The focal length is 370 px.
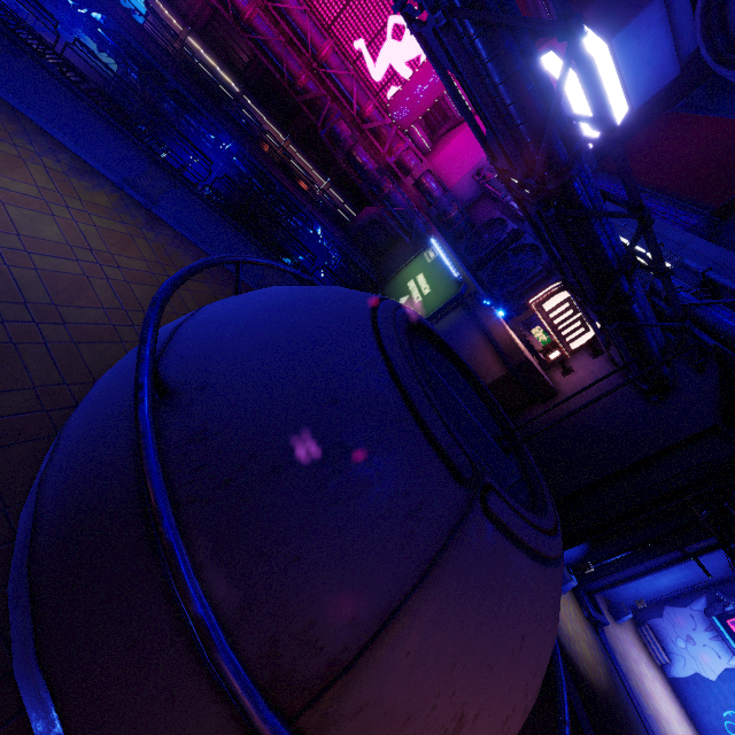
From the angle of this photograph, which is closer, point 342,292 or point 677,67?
point 342,292

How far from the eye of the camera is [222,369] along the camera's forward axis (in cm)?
357

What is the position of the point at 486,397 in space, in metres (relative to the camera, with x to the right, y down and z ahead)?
(2.15, 0.55, 6.65)

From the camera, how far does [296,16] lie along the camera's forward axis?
27156mm

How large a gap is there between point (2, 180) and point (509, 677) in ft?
39.7

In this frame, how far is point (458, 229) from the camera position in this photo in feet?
98.0

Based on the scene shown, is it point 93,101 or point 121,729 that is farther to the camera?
point 93,101

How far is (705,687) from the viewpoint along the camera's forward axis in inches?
922

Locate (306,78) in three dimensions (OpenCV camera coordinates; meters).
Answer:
(-4.89, -22.98, 29.23)

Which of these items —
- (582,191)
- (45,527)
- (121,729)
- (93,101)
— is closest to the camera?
(121,729)

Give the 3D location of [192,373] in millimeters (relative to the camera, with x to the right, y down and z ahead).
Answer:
(-1729, 62, 3629)

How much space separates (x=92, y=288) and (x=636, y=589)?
109 feet

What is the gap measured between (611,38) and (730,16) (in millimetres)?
15468

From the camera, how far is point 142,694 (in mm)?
2695

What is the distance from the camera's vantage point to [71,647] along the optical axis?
291 centimetres

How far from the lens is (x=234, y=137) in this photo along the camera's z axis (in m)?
23.3

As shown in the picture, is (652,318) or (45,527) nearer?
(45,527)

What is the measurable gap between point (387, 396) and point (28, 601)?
3690 mm

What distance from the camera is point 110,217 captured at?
381 inches

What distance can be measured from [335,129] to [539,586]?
30828 mm

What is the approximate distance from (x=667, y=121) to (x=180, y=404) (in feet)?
144

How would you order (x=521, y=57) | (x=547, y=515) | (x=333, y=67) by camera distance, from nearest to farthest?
(x=547, y=515) → (x=521, y=57) → (x=333, y=67)

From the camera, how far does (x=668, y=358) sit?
4.64 m
